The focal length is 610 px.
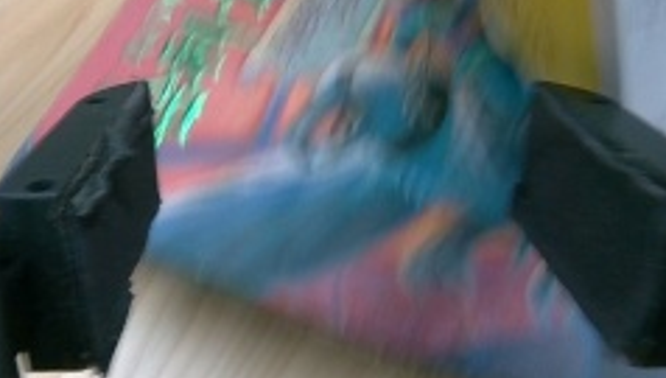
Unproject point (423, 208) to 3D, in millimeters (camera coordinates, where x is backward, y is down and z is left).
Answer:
(-153, 5, -22)

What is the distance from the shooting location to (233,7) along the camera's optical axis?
19.4cm

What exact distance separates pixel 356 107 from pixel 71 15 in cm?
18.0

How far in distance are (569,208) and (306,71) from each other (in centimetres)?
10.5

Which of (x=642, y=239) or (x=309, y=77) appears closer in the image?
(x=642, y=239)

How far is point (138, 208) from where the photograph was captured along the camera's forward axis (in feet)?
0.30

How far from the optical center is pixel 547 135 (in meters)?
0.09

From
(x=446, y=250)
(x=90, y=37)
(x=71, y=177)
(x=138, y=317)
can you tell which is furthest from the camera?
(x=90, y=37)

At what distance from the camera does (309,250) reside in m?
0.15

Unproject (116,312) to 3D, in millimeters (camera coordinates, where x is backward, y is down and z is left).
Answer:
(-84, 17, 30)

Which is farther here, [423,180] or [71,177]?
[423,180]

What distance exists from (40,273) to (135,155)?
23mm

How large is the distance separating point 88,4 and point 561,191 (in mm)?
259

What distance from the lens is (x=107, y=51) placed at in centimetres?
18.9

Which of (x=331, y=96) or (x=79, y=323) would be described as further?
(x=331, y=96)

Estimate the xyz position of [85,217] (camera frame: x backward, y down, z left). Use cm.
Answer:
(-7.3, 0.3, 3.0)

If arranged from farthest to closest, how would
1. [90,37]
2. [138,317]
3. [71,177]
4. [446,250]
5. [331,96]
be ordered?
1. [90,37]
2. [138,317]
3. [331,96]
4. [446,250]
5. [71,177]

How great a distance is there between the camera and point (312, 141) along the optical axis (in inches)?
6.50

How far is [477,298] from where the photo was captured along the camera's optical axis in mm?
143

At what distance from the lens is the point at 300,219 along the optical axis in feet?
0.51

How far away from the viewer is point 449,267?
0.481ft

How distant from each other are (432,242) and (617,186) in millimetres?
73

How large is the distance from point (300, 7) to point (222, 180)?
0.07 meters
